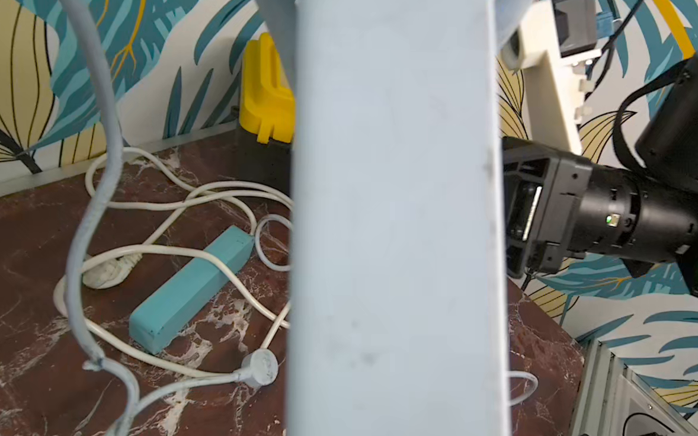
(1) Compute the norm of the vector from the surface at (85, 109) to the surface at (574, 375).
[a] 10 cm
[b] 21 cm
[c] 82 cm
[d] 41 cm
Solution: c
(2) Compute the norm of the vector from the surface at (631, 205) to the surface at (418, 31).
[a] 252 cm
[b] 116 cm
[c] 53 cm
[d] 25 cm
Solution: d
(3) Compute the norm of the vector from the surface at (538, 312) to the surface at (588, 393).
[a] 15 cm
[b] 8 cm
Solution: a
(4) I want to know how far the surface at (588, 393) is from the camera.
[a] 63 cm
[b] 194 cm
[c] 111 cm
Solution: a
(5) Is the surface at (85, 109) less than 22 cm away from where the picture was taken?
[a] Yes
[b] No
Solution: b
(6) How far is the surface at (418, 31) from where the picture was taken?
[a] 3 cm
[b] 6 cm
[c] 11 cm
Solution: b
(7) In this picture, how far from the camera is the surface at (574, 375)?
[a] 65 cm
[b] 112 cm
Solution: a
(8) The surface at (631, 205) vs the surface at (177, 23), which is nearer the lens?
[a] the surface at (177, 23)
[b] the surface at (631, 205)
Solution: b
